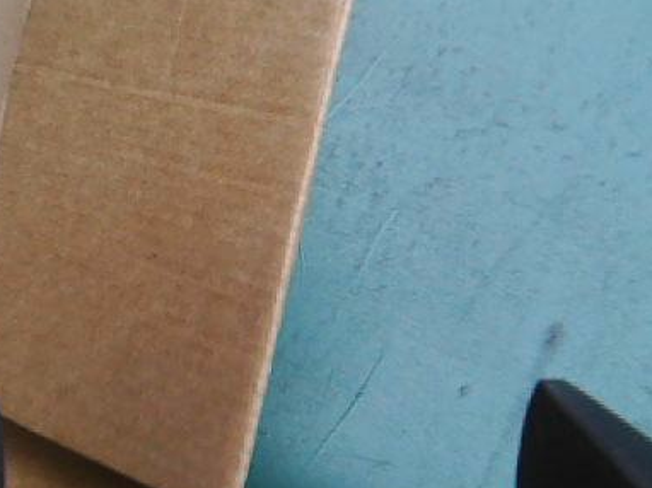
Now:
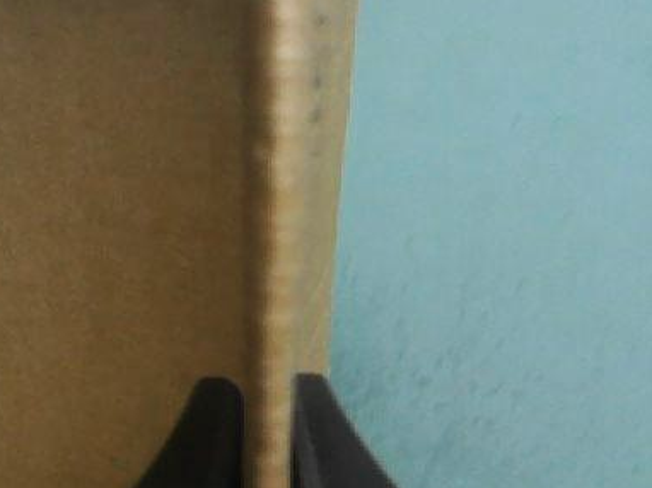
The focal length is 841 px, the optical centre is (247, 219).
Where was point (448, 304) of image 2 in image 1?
[603, 37]
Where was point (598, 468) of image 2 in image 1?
out of view
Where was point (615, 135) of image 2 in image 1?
out of view
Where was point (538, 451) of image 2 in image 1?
out of view
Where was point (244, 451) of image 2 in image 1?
on the gripper
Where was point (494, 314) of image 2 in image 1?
out of view
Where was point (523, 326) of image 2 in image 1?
out of view
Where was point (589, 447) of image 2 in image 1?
out of view
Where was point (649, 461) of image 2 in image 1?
out of view
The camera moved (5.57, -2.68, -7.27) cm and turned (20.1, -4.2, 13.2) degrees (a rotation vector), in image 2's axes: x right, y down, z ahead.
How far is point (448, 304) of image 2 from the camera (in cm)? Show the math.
Same point in image 1: (603, 37)
Lens distortion: small
With the camera's turn undone = (603, 37) rotated by (-20.1, 4.2, -13.2) degrees = (648, 248)
Disparity in x = 648 - 448 = 200 px
Pixels from centre = 648 - 247 = 401 px
Depth = (focal length · move right - pixels from centre · move ahead) / disparity = (841 · 5.57 - 401 · (-7.27)) / 200 = (4684.37 - (-2915.27)) / 200 = 7599.64 / 200 = 38.0 cm
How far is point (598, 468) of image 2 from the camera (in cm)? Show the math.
Same point in image 1: out of view, so can't triangulate
Depth by eye ≈ 35.0 cm
